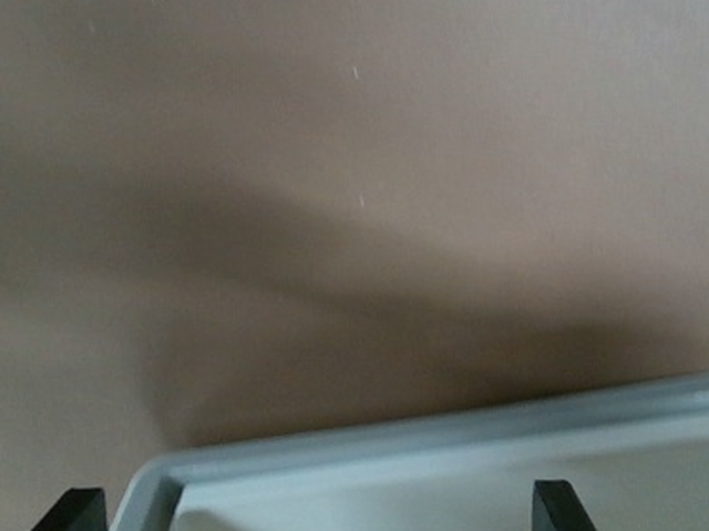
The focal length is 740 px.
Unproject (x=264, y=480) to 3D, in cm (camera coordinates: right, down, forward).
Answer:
(-3.5, 8.5, 29.5)

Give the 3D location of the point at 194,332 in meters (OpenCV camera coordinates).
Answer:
(-0.062, 0.026, 0.288)

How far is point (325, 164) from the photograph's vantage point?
0.253 m

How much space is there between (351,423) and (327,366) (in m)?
0.029

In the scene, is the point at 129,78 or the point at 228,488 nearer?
the point at 129,78

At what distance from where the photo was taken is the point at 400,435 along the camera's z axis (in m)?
0.289

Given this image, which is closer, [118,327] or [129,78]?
[129,78]

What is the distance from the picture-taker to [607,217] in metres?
0.256

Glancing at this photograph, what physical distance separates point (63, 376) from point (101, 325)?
32 mm

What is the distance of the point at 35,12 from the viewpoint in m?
0.233

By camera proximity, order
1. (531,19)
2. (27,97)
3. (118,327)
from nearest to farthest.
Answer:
1. (531,19)
2. (27,97)
3. (118,327)

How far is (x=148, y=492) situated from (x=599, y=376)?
18.1cm

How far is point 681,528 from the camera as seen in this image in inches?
10.91

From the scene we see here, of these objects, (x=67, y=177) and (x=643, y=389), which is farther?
(x=643, y=389)

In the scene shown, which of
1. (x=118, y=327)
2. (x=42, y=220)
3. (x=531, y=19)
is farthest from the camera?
(x=118, y=327)

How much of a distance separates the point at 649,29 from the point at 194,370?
0.682 ft

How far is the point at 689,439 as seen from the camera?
0.268m

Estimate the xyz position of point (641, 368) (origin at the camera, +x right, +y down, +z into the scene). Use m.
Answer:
(0.112, 0.040, 0.285)

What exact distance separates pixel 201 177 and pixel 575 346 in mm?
153

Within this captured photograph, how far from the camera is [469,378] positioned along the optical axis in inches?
11.46

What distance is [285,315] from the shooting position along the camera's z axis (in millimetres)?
283

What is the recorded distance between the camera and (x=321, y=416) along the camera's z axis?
11.95 inches

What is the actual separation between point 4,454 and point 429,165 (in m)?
0.223
